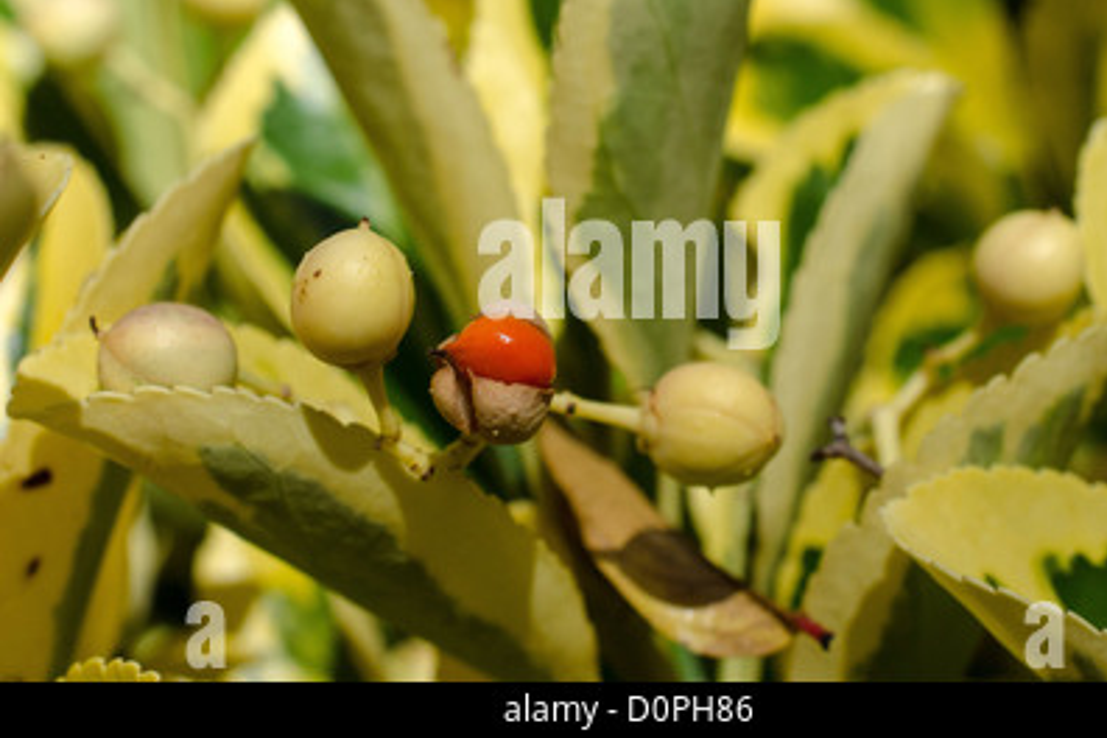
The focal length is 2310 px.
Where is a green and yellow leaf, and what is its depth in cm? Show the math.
Location: (331, 507)
Edges: (34, 356), (594, 652)
Size in the image = sqrt((594 - 34)^2 + (652 - 356)^2) = 633 px
Actual size ≈ 3.7 cm
Depth = focal length * actual size / size in the image = 2310 * 3.7 / 633 = 13.5 cm
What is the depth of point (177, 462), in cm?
13.0
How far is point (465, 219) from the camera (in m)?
0.148
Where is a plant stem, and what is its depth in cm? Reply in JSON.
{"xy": [915, 392], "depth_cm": 15.5}
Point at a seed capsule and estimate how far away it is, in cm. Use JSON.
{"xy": [353, 300], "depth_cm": 12.3}
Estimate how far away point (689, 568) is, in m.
0.142
